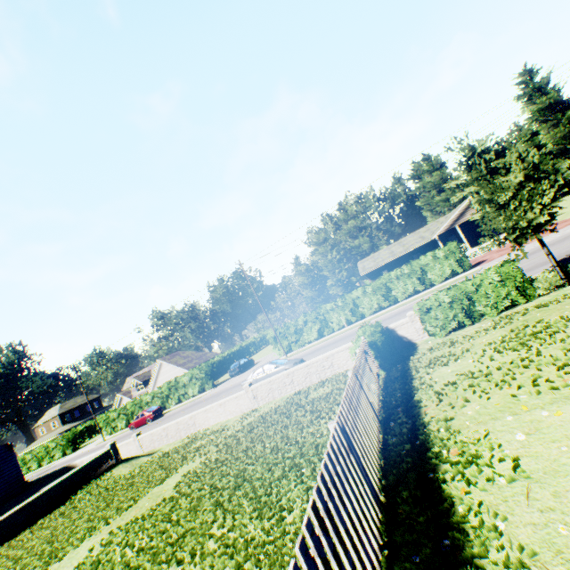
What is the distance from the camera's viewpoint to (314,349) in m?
27.2

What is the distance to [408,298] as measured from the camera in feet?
92.6

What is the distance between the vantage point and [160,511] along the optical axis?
6.99 m

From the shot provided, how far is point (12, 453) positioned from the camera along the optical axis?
2089cm

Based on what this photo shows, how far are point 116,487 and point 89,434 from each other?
61.5 meters

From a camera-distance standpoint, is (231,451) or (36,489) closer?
(231,451)

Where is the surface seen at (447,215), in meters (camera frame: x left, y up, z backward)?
(-24.59, 10.44, -43.12)

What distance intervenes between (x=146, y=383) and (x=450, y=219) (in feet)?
189

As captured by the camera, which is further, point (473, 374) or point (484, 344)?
point (484, 344)

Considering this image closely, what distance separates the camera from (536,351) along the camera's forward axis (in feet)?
17.8

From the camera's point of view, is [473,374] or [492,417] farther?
[473,374]

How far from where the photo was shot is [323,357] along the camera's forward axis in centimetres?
1517

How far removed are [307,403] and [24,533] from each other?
12.9 meters

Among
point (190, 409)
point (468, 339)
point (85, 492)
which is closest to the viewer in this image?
point (468, 339)

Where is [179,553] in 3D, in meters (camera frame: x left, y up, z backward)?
(1.84, -4.69, -4.98)

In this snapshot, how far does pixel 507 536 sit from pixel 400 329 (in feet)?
38.4

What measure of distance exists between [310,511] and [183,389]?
40.5 m

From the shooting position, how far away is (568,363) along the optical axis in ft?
15.1

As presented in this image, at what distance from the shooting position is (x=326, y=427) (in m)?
7.43

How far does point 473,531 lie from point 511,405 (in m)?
2.29

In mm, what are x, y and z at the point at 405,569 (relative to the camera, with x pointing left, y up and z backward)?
(-1193, -2812, -2816)

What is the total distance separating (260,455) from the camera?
25.2ft

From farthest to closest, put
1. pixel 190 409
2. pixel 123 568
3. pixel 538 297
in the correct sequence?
pixel 190 409 → pixel 538 297 → pixel 123 568
